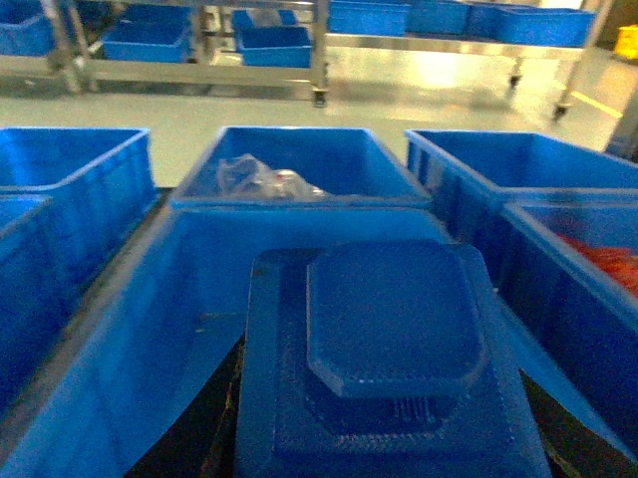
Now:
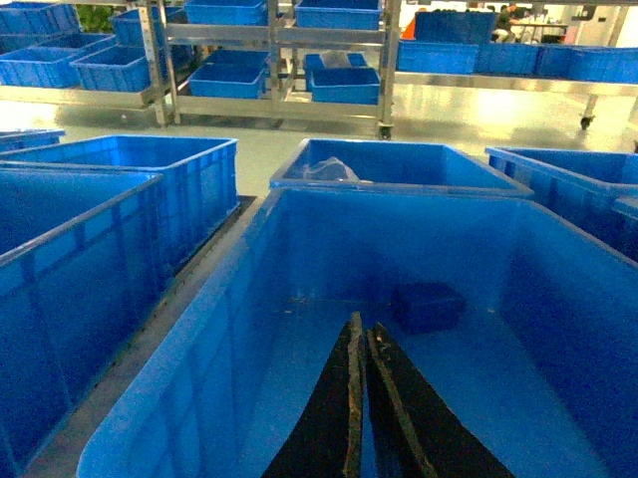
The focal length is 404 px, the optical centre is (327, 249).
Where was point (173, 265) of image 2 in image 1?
[81, 283]
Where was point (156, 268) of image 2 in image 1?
[56, 295]
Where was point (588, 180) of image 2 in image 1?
[484, 182]
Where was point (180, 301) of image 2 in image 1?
[87, 327]
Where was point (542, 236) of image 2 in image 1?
hidden
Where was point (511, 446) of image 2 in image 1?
hidden
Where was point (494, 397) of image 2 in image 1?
hidden
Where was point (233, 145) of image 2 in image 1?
[146, 137]
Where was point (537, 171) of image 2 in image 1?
[446, 164]
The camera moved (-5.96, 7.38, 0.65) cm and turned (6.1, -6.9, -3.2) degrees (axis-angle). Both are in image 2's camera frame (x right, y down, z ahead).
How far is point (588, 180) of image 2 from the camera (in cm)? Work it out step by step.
Match in image 1: (484, 182)
Lens distortion: small
With the camera's turn undone = (484, 182) rotated by (-6.1, 6.9, 3.2) degrees = (543, 234)
Parallax in y = 234 - 180 = 54 px
Pixels from centre = 234 - 249 = -15 px
Depth = (focal length * move down - pixels from centre * move ahead) / parallax = (404 * 7.38 - (-15) * 0.65) / 54 = (2981.52 - (-9.75)) / 54 = 2991.27 / 54 = 55.4 cm
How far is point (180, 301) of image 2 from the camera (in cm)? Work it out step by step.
Match in image 1: (87, 327)
Lens distortion: small
With the camera's turn undone = (87, 327) rotated by (-6.1, 6.9, 3.2) degrees = (139, 355)
Parallax in y = 355 - 301 = 54 px
Pixels from centre = 355 - 249 = 106 px
Depth = (focal length * move down - pixels from centre * move ahead) / parallax = (404 * 7.38 - 106 * 0.65) / 54 = (2981.52 - 68.9) / 54 = 2912.62 / 54 = 53.9 cm
